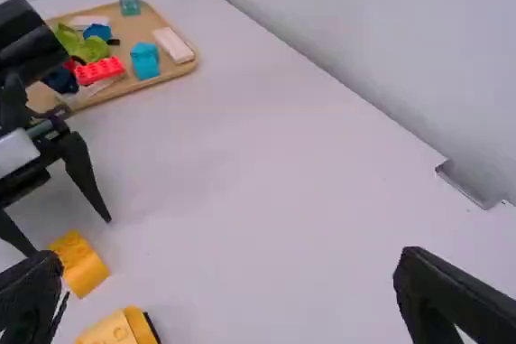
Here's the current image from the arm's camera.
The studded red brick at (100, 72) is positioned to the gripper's left.
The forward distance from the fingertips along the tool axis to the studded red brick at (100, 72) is 40.7 cm.
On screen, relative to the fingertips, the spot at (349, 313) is lower.
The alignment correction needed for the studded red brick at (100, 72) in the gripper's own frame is 17.9 cm to the left and 5.8 cm down.
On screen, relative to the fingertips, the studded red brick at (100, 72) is higher.
